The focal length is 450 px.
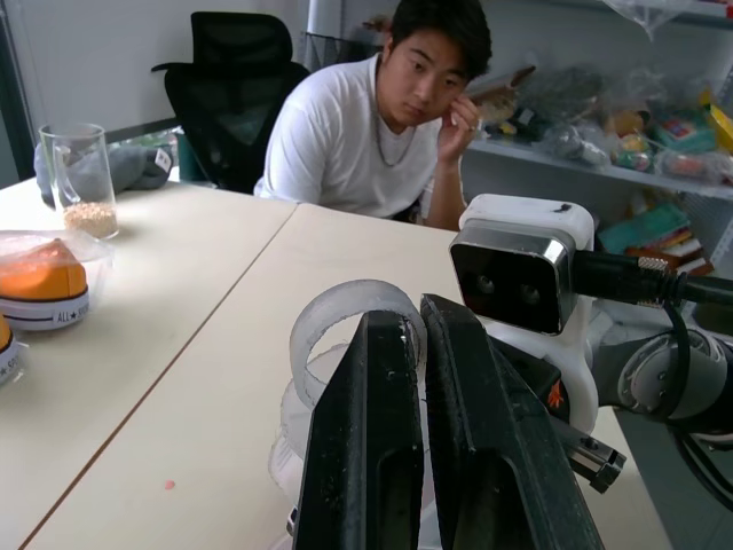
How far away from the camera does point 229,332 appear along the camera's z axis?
1.356 ft

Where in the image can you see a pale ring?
(348,328)

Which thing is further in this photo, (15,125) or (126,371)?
(15,125)

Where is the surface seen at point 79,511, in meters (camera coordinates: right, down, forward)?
(-0.166, 0.135, 0.257)

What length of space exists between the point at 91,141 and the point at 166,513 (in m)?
0.410

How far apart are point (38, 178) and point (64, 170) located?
0.461 ft

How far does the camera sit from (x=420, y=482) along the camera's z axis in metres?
0.061

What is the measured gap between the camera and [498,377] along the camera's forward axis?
0.069 metres

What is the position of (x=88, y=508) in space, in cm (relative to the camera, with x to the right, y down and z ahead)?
(-16.2, 13.4, 25.9)

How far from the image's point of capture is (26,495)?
0.260 meters

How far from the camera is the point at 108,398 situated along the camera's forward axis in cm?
33.0

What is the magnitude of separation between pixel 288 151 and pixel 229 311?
1.750ft

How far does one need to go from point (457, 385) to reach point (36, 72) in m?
1.102

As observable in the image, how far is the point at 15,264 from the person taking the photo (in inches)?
13.36

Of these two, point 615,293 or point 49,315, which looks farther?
point 49,315

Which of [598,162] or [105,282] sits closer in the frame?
[105,282]

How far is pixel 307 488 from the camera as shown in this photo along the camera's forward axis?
0.059 metres

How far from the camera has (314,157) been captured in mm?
902
